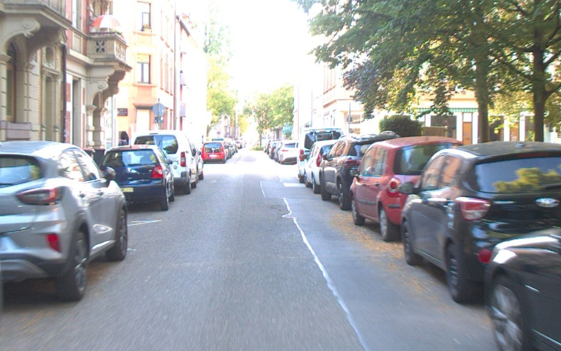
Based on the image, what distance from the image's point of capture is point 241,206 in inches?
689

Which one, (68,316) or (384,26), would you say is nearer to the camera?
(68,316)

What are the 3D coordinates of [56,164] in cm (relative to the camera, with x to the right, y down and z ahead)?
(-223, -10, 748)

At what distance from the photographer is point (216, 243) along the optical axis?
1138cm

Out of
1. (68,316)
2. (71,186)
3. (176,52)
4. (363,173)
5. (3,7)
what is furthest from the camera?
(176,52)

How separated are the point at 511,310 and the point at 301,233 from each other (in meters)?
7.27

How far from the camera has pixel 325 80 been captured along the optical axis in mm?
58809

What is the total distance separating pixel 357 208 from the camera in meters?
14.7

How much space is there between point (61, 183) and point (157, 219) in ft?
26.2

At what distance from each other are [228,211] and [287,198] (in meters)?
4.29

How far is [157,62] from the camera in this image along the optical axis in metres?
49.6

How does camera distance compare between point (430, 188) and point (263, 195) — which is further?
point (263, 195)

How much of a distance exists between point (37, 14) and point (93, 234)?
12682mm

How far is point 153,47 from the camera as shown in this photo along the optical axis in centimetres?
4934

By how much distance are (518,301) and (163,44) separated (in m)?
49.1

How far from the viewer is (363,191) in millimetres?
13814

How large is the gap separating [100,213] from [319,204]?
34.9ft

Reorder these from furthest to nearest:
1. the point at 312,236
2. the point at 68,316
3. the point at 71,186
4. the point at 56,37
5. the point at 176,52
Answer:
the point at 176,52 → the point at 56,37 → the point at 312,236 → the point at 71,186 → the point at 68,316

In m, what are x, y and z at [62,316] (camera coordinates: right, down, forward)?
(-1.97, 1.21, 6.84)

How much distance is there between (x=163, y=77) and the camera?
52.7 m

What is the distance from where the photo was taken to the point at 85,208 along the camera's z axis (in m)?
7.41

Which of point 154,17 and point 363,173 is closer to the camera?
point 363,173

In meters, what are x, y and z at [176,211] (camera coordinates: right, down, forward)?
(-2.27, 0.75, 16.52)
